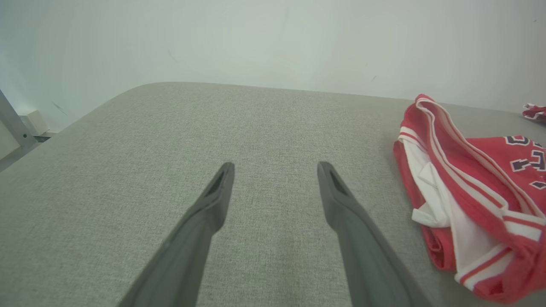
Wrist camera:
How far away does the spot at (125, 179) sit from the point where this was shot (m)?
The depth is 0.217 meters.
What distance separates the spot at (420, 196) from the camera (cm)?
Depth: 19.5 centimeters.
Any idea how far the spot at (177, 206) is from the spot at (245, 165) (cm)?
Roughly 8.2 centimeters.
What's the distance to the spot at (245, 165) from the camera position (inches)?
Around 9.3 inches.
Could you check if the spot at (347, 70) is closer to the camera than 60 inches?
Yes.
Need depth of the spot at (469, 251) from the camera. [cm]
Around 15.3 centimeters.
